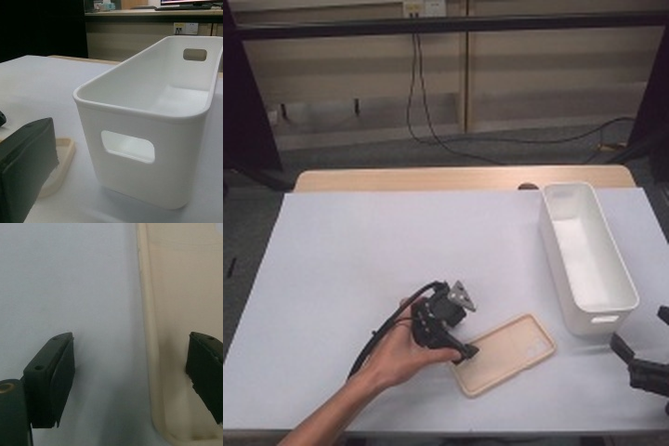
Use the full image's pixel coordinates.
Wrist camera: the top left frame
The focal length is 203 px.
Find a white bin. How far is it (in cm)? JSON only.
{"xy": [132, 115], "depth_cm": 12.6}
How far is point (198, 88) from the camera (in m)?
0.376
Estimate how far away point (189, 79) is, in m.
0.378
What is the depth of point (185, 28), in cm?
141.6
